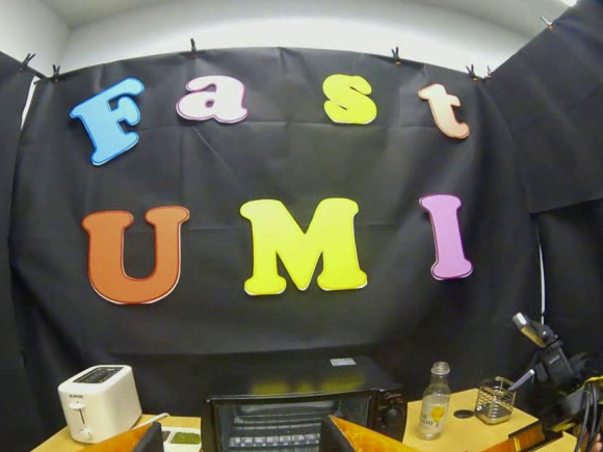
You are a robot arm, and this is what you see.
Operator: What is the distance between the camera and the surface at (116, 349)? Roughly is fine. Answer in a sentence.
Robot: The camera is separated from the surface at (116, 349) by 70 centimetres.
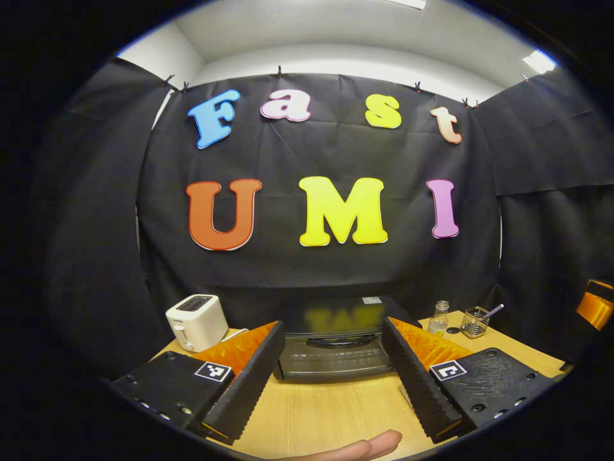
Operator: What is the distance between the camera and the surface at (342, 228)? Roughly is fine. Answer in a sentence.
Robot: The camera is separated from the surface at (342, 228) by 71 centimetres.
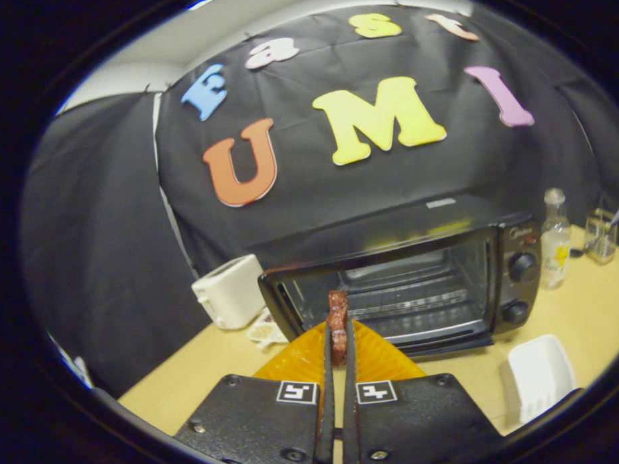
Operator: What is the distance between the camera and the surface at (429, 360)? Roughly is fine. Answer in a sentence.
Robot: The camera is separated from the surface at (429, 360) by 22 centimetres.
